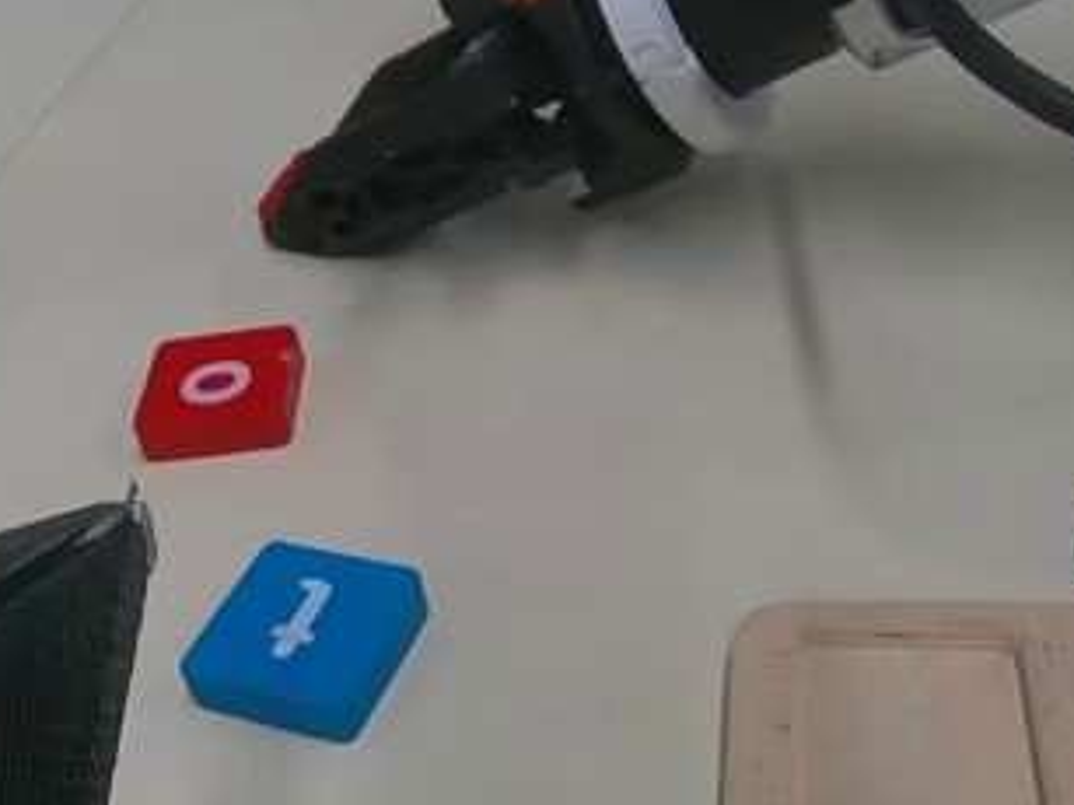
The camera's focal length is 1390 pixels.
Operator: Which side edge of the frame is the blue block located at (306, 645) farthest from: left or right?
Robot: Right
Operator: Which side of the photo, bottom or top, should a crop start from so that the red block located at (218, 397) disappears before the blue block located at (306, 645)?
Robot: Top
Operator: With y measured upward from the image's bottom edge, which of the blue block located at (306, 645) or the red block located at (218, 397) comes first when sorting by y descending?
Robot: The red block
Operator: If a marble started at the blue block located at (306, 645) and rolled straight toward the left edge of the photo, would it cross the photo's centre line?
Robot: No
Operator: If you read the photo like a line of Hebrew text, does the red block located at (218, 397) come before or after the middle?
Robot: After
